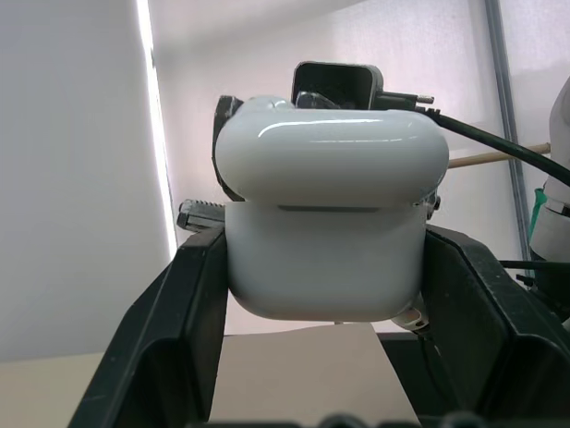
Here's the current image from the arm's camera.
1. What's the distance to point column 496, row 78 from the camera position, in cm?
The depth is 100.7 cm.
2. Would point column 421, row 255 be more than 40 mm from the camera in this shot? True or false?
true
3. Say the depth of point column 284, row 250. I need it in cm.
That's 8.7 cm.
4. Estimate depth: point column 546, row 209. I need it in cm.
About 25.9 cm.
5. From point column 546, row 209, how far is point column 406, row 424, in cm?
About 27.7 cm.
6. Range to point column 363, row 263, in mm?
Estimated at 86 mm.
